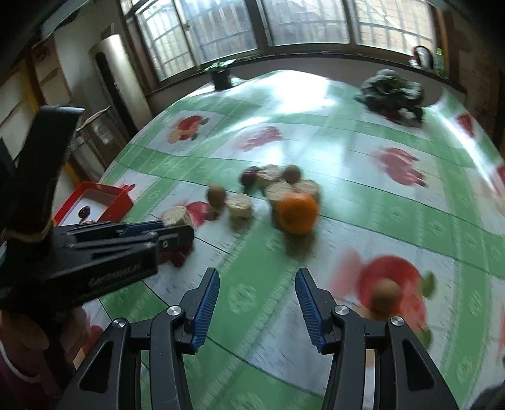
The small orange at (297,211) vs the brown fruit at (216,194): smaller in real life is the brown fruit.
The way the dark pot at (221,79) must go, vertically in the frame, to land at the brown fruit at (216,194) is down.
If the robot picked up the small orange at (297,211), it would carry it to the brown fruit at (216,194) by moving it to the left in the frame.
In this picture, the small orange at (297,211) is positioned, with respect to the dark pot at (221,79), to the right.
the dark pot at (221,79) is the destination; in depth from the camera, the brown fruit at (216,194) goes farther
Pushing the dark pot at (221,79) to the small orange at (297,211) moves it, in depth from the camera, closer
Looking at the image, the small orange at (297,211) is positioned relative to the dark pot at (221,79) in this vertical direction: down.
